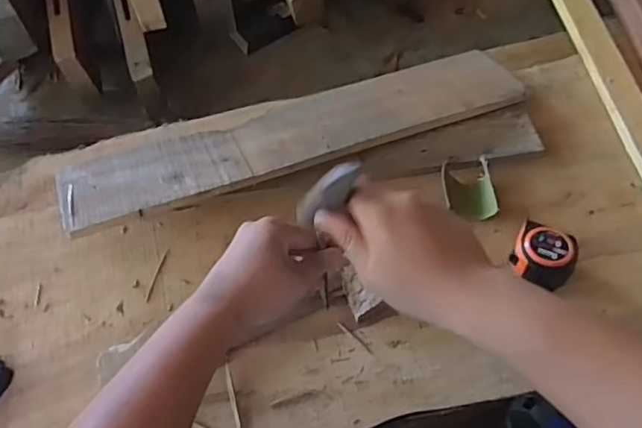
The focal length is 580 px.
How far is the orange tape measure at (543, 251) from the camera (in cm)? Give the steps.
Edge pixels: (514, 245), (575, 269)
Physical span ~ 7.3 cm
Span in the image = sqrt((575 - 514)**2 + (269 - 245)**2) = 66 px
Depth = focal length * physical span / span in the image = 580 * 7.3 / 66 = 64.2 cm
